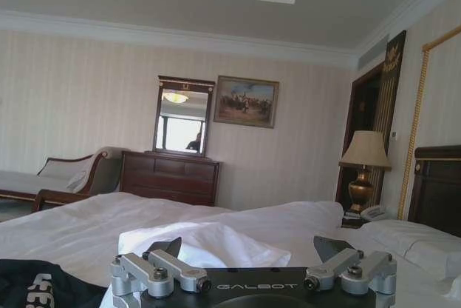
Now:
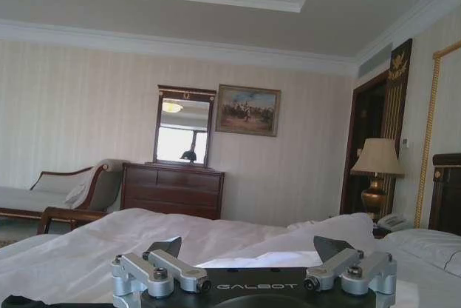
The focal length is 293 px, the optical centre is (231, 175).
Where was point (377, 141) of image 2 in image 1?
[365, 133]
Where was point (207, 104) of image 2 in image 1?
[206, 94]
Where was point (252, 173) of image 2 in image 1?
[248, 164]
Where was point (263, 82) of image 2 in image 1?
[261, 73]
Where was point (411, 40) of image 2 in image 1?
[404, 32]
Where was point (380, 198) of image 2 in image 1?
[365, 189]
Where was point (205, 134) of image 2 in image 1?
[203, 124]
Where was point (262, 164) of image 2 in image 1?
[259, 155]
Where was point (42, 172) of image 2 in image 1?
[48, 159]
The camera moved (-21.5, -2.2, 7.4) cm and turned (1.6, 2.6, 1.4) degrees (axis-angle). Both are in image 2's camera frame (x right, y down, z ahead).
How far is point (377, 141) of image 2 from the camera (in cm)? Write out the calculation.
Match in image 1: (365, 133)
Lens distortion: small
With the camera's turn undone = (365, 133) rotated by (-1.6, -2.6, -1.4) degrees = (348, 139)
Parallax in x = 348 − 377 = -29 px
Pixels from centre = 348 − 231 = 117 px
Depth = (focal length × move right − pixels from centre × move ahead) ÷ parallax = (293 × (-21.5) − 117 × 7.4) ÷ (-29) = (-6299.5 − 865.8) ÷ (-29) = -7165.3 ÷ (-29) = 247.1 cm
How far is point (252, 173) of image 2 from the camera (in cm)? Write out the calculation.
Match in image 1: (248, 164)
Lens distortion: small
With the camera's turn undone = (248, 164) rotated by (-1.6, -2.6, -1.4) degrees = (235, 172)
Parallax in x = 235 − 252 = -17 px
Pixels from centre = 235 − 231 = 4 px
Depth = (focal length × move right − pixels from centre × move ahead) ÷ parallax = (293 × (-21.5) − 4 × 7.4) ÷ (-17) = (-6299.5 − 29.6) ÷ (-17) = -6329.1 ÷ (-17) = 372.3 cm
